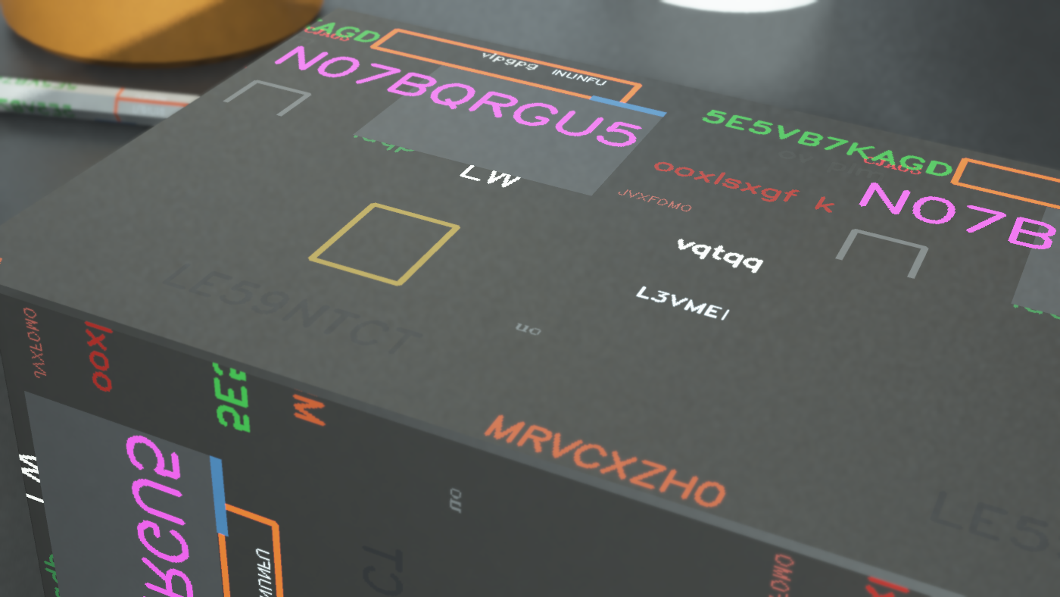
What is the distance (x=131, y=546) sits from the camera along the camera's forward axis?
0.22m

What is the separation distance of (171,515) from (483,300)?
0.05 m

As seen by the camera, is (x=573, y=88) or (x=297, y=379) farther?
(x=573, y=88)

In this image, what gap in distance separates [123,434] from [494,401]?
0.184 ft

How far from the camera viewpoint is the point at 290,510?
0.667 feet

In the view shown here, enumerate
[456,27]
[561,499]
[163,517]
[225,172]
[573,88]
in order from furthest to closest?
1. [456,27]
2. [573,88]
3. [225,172]
4. [163,517]
5. [561,499]

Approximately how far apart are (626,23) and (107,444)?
329 millimetres

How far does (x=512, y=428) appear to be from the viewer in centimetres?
18.5

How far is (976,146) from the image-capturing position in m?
0.44

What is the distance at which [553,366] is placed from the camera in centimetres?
19.7

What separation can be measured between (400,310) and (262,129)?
5.8 centimetres

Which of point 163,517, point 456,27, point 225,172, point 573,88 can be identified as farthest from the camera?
point 456,27

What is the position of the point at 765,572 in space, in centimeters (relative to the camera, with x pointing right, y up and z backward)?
(2.7, -3.1, -17.3)

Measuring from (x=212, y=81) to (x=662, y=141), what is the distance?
24.2 centimetres

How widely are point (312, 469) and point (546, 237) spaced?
2.00 inches

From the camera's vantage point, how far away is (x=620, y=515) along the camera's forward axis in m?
0.18

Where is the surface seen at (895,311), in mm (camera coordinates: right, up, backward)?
(50, -2, -211)

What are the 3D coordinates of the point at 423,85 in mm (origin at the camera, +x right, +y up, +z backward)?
(-18, 37, -265)

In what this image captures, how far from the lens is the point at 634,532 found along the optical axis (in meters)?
0.18

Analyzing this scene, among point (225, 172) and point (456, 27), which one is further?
point (456, 27)

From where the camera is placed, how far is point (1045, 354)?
20.3cm

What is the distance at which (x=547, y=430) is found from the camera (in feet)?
0.61
